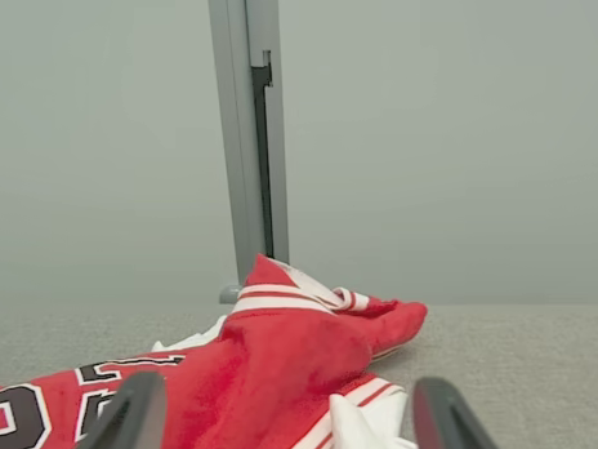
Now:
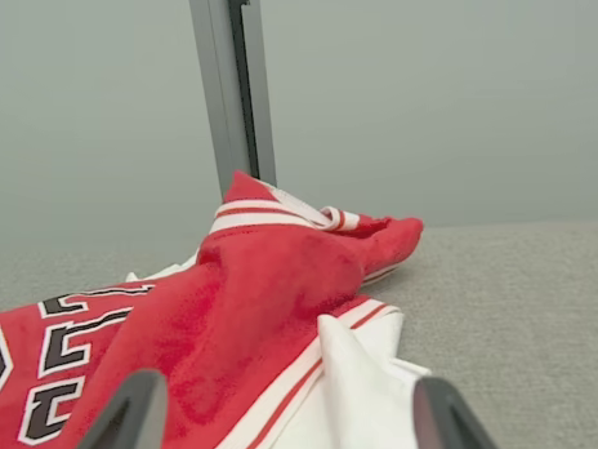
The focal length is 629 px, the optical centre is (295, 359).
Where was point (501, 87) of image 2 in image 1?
[504, 171]
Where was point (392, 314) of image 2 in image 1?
[396, 393]
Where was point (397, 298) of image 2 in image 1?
[401, 377]
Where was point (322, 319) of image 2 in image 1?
[333, 397]
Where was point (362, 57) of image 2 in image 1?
[375, 139]
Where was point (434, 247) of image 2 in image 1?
[437, 326]
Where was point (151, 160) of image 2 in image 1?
[172, 222]
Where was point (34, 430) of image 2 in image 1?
out of view
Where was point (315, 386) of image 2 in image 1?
out of view
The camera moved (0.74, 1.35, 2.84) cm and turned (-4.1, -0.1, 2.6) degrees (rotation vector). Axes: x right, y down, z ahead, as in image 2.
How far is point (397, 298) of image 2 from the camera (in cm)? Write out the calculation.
In image 1: (401, 377)
Lens distortion: small
Without the rotation = (401, 377) rotated by (4.1, 0.1, -2.6) degrees = (402, 327)
Parallax in y = 327 − 298 = 29 px
Pixels from centre = 327 − 359 = -32 px
Depth = (focal length × move down − pixels from centre × move ahead) ÷ parallax = (629 × 1.35 − (-32) × 2.84) ÷ 29 = (849.15 − (-90.88)) ÷ 29 = 940.03 ÷ 29 = 32.4 cm
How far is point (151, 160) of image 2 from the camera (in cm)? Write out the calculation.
In image 1: (172, 222)
Lens distortion: small
Without the rotation = (172, 222) rotated by (4.1, 0.1, -2.6) degrees = (164, 180)
Parallax in y = 180 − 160 = 20 px
Pixels from centre = 180 − 359 = -179 px
Depth = (focal length × move down − pixels from centre × move ahead) ÷ parallax = (629 × 1.35 − (-179) × 2.84) ÷ 20 = (849.15 − (-508.36)) ÷ 20 = 1357.51 ÷ 20 = 67.9 cm
